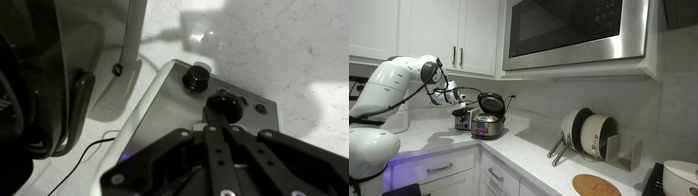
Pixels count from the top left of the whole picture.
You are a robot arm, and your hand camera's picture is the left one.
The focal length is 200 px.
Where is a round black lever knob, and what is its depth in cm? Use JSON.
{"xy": [232, 106], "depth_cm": 15.9}
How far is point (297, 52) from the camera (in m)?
0.218
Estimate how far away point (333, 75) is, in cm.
22.3
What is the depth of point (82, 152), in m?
0.559
